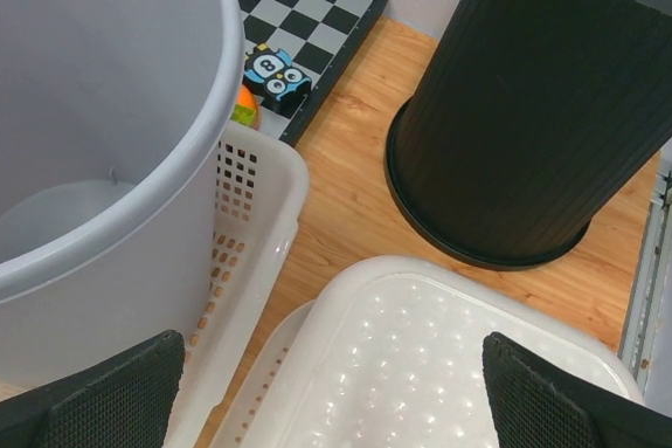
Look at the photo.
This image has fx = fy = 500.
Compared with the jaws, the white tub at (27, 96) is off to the left.
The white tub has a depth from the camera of 0.354m.
